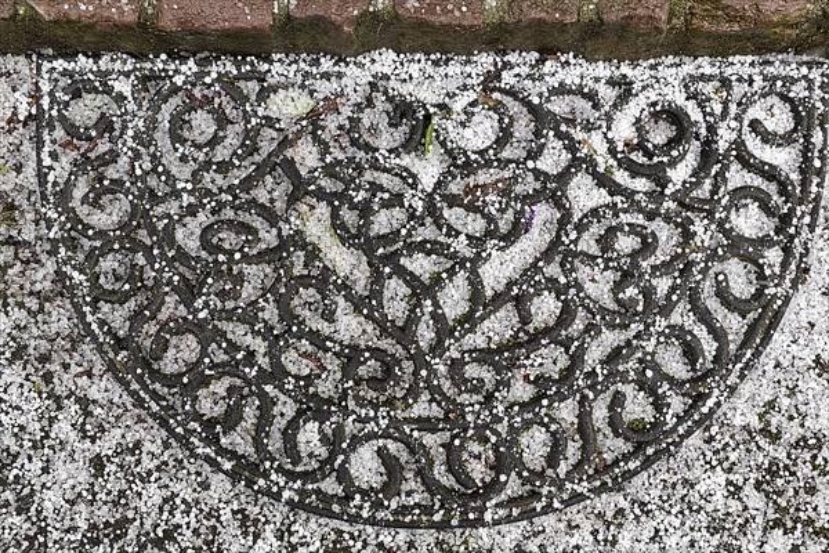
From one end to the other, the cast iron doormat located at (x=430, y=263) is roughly 28 in.
